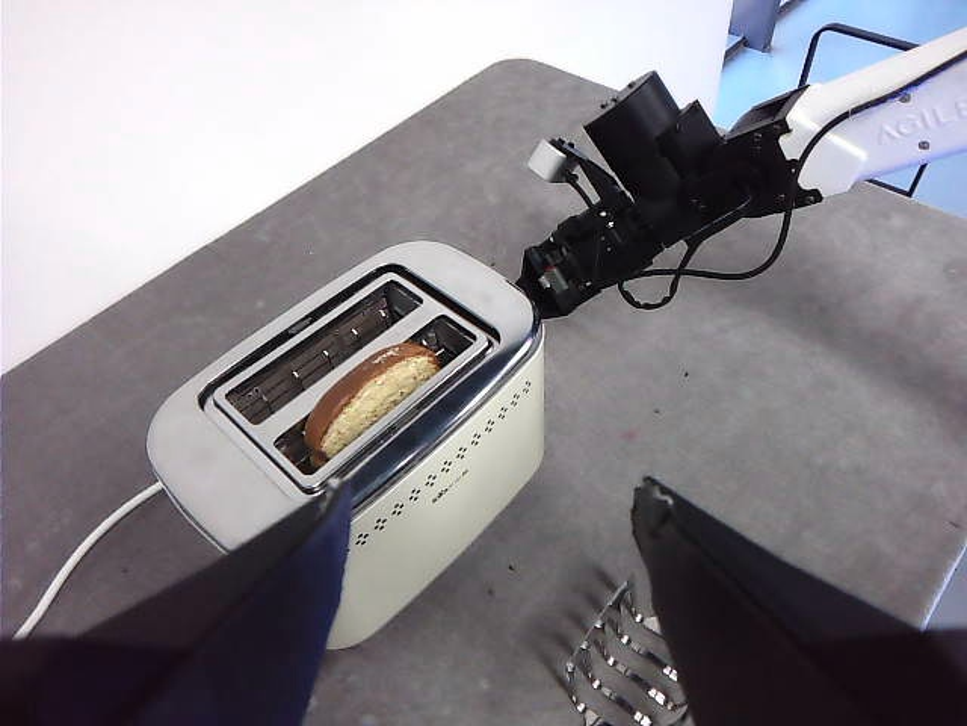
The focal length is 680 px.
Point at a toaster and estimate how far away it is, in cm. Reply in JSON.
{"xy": [431, 472], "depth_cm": 41.6}
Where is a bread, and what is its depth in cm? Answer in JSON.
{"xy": [395, 371], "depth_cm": 42.2}
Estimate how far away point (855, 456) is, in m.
0.58
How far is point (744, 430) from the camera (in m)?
0.60
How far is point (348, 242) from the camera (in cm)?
79.8
